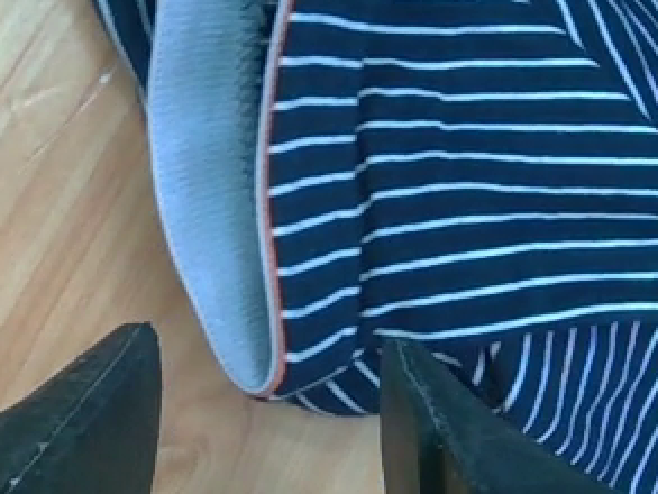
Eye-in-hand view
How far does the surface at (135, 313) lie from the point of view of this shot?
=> 18.1cm
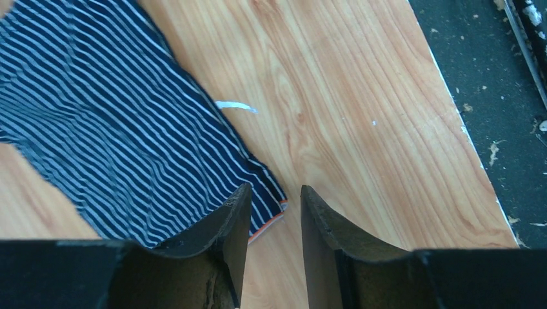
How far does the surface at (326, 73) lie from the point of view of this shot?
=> 15.4cm
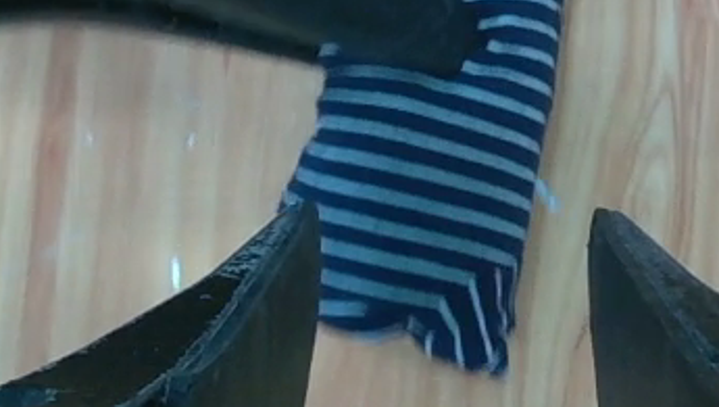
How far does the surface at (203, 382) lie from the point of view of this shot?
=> 8.3cm
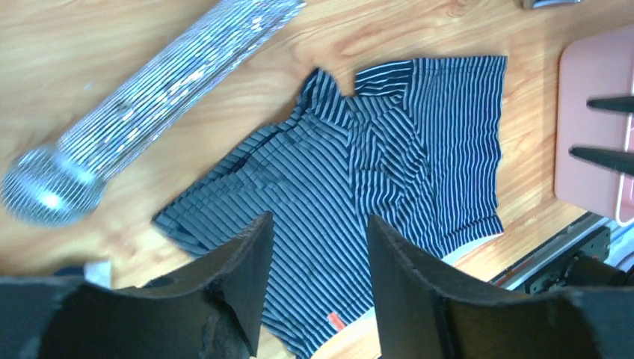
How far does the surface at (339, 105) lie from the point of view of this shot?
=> 29.0cm
